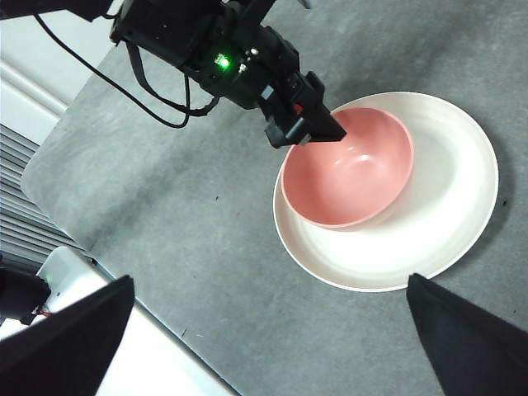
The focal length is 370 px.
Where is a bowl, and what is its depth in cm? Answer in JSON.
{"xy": [341, 183], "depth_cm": 38.1}
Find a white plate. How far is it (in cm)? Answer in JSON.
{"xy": [440, 214], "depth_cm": 32.4}
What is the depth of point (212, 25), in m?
0.268
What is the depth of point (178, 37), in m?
0.262
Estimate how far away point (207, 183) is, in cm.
47.8
